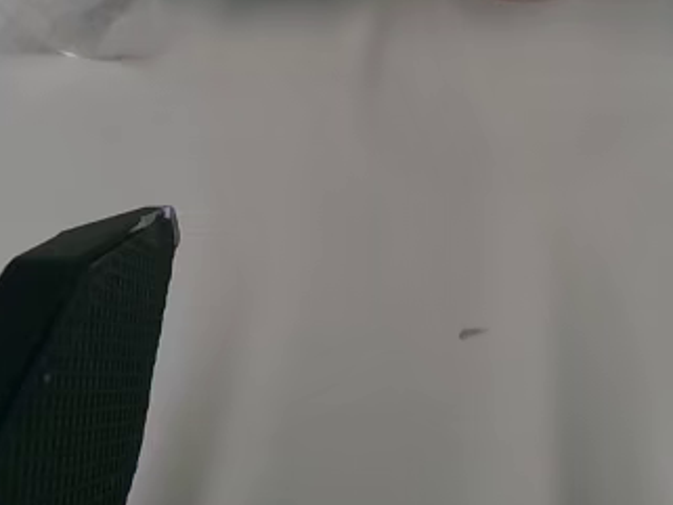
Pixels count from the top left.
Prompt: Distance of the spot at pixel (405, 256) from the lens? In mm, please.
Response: The spot at pixel (405, 256) sits about 215 millimetres away.

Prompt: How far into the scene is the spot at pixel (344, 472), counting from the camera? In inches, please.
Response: The spot at pixel (344, 472) sits about 7.0 inches away.

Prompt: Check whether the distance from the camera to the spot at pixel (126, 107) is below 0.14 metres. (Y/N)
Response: N.

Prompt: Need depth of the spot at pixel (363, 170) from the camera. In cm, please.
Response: 23.9 centimetres.

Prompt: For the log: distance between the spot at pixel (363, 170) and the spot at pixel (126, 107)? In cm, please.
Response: I get 8.7 centimetres.

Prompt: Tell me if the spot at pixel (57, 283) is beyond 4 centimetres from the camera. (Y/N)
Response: Y.

